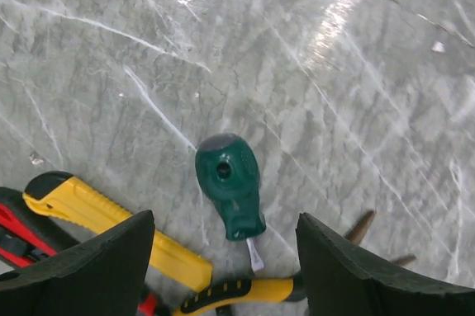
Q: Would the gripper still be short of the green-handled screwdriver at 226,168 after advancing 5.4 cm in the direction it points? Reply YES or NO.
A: NO
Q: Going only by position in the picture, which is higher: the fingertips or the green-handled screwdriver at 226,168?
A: the green-handled screwdriver at 226,168
